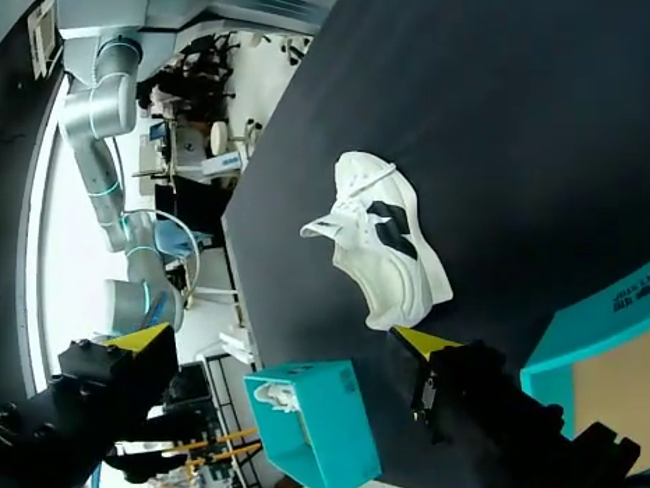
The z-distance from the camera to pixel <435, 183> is 0.39 metres.
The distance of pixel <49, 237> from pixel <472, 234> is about 3.99 metres.
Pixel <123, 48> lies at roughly 0.49 metres from the camera.
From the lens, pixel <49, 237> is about 2.37 metres away.
